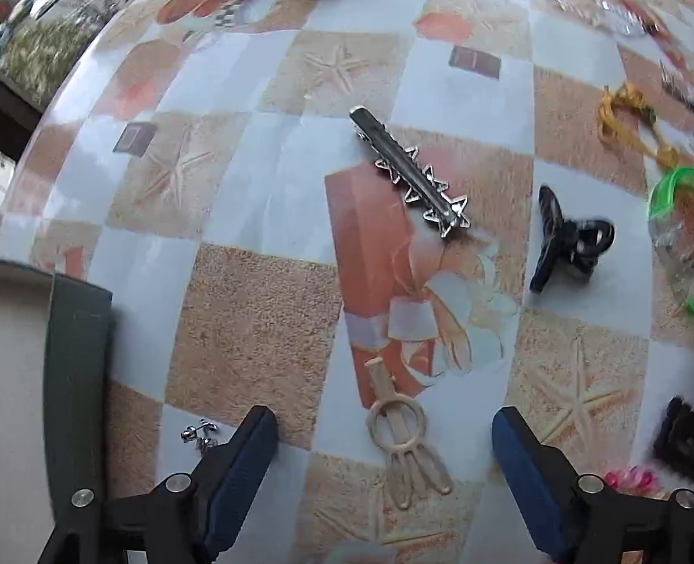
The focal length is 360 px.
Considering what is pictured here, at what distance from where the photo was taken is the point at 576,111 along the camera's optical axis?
137 millimetres

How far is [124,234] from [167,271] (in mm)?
36

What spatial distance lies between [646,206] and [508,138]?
75mm

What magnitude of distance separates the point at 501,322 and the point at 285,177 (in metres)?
0.10

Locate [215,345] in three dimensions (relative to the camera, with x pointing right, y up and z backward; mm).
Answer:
(-50, -23, -129)

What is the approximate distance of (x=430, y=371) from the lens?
119 mm

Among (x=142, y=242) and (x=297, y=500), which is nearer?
(x=297, y=500)

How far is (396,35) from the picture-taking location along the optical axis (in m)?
0.16

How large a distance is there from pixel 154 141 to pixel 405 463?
0.613 feet

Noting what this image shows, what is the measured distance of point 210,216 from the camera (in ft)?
0.47

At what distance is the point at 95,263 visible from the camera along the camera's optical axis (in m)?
0.14

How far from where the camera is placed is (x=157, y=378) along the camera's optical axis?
0.13 m

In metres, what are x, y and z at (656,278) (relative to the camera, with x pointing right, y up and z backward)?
(0.135, 0.006, -0.115)

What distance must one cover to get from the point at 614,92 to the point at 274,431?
22.8 cm

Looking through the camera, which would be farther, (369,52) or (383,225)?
(369,52)

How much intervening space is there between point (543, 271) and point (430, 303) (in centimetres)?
4.2

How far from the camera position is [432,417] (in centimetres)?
11.5

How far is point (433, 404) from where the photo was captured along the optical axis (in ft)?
0.38

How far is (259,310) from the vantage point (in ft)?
0.43

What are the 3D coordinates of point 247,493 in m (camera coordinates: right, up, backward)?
(-0.029, -0.057, -0.083)
